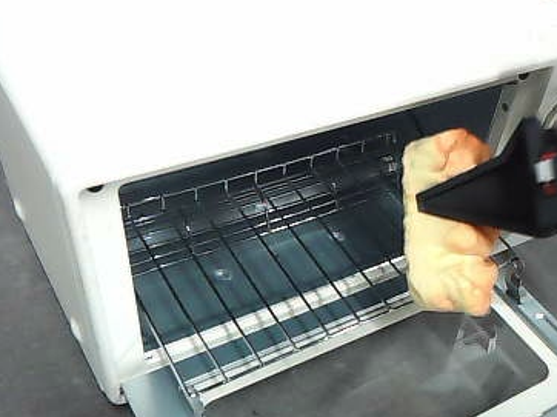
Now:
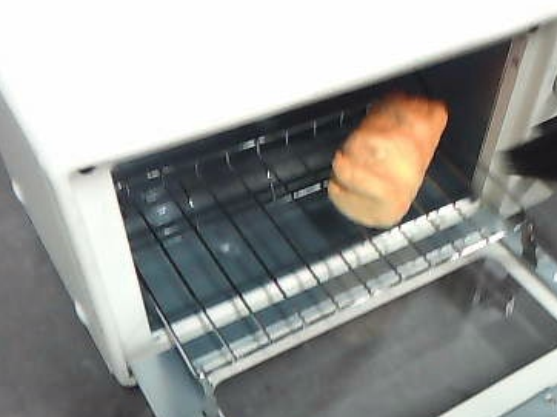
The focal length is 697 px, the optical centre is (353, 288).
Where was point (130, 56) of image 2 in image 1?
[141, 86]
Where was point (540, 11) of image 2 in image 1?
[528, 59]
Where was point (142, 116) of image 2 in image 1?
[152, 143]
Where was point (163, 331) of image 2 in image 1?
[156, 351]
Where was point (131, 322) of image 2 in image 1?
[126, 340]
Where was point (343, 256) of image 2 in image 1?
[335, 285]
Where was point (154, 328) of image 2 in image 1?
[147, 348]
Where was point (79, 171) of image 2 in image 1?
[88, 189]
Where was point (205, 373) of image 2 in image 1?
[196, 391]
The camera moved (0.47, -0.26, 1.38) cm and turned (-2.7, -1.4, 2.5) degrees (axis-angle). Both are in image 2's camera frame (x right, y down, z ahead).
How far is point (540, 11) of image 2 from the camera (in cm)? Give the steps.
In image 1: (528, 59)
Lens distortion: small
With the camera's turn undone = (528, 59) rotated by (2.7, 1.4, -2.5) degrees = (538, 12)
Shift in x = 538 - 540 = -2 px, too small to triangulate
Estimated depth: about 39.0 cm
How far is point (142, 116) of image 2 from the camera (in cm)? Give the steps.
In image 1: (152, 143)
Lens distortion: small
With the camera's turn undone = (152, 143) rotated by (2.7, 1.4, -2.5) degrees = (161, 118)
Shift in x = 161 - 142 = 19 px
Pixels from centre = 161 - 353 = -192 px
Depth = (focal length * move right - pixels from centre * move ahead) / shift = (697 * 0.47 - (-192) * 1.38) / 19 = (327.59 - (-264.96)) / 19 = 592.55 / 19 = 31.2 cm
